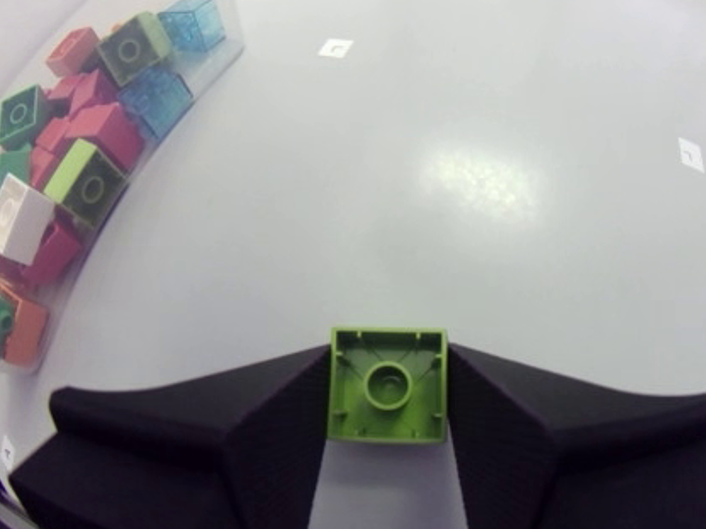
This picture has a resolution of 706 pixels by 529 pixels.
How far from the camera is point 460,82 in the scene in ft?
0.53

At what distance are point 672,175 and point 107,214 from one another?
0.27 metres

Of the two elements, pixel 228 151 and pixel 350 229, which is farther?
pixel 228 151

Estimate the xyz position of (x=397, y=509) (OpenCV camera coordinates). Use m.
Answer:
(0.012, 0.078, 0.104)

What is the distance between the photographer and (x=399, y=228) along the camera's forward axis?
0.456 feet

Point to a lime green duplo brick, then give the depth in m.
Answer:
(389,382), 0.097 m

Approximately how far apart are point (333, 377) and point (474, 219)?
0.08m

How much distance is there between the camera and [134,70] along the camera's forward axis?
0.449 ft

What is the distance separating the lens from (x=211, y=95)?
185 mm

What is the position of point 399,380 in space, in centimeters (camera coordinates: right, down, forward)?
(1.2, 3.0, 9.7)

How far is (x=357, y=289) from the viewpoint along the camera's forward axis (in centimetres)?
13.3

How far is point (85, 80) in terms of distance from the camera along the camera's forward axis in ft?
0.38

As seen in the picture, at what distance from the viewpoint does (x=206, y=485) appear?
0.04m

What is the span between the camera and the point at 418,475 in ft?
0.35

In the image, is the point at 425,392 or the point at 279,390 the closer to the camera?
the point at 279,390

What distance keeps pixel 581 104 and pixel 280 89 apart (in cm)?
14.9

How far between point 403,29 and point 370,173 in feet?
0.33
